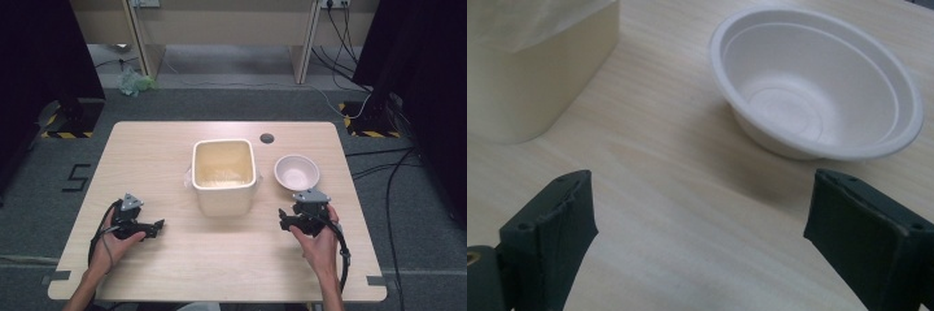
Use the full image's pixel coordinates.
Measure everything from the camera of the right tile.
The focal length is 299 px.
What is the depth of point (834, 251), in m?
0.085
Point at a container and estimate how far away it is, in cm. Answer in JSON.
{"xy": [492, 62], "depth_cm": 13.0}
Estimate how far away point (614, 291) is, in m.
0.146
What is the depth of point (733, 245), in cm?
16.5
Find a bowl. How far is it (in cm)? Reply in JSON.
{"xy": [822, 82], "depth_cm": 23.6}
